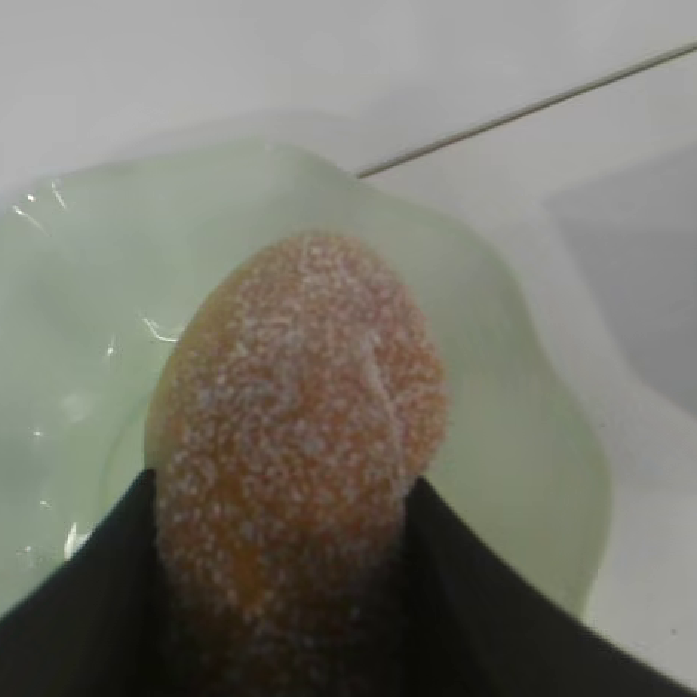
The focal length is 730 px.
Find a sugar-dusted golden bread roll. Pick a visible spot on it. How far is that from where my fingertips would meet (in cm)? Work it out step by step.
Where the fingertips would meet: pixel (280, 523), depth ≈ 12.0 cm
Sugar-dusted golden bread roll: pixel (297, 421), depth ≈ 9.4 cm
Ahead = object depth − fingertip depth = 9.4 − 12.0 = -2.6 cm
Right of the fingertips ≈ 0.2 cm
Down from the fingertips ≈ -2.0 cm
Straight-line distance = √(ahead² + right² + down²) = √((-2.6)² + 0.2² + (-2.0)²) = 3.3 cm
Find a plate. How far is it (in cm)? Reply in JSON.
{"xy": [0, 411], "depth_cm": 24.6}
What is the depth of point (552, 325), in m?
0.268
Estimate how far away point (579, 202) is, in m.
0.281
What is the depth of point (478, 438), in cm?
23.5
